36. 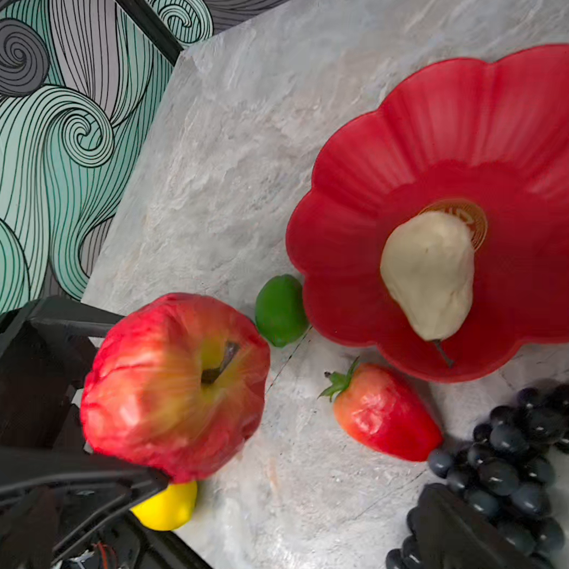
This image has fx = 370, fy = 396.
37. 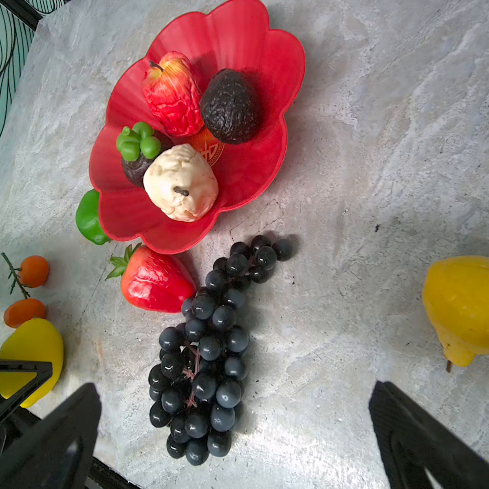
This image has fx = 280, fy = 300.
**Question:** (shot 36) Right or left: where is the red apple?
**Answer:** left

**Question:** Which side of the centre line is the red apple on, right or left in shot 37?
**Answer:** left

